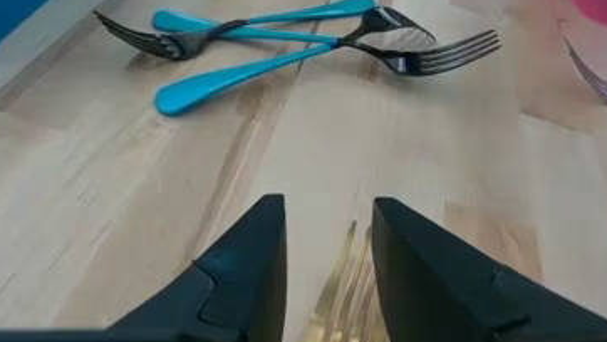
Question: How far away from the viewer does the gold fork at pixel (339, 331) sit?
Answer: Roughly 0.200 m.

Question: The spot at (141, 143) and the spot at (77, 232): which one is nearer to the camera?
Answer: The spot at (77, 232).

Question: Estimate the camera's range to the spot at (579, 259).
Answer: Roughly 0.253 m.

Question: dist the spot at (433, 331) to the gold fork at pixel (339, 331)?
Answer: Roughly 0.127 m.

Question: Pick the farther one: the spot at (106, 59) or the spot at (433, 331).
Answer: The spot at (106, 59).

Question: From the spot at (300, 121), how far is the spot at (579, 259)?
Answer: Roughly 0.144 m.

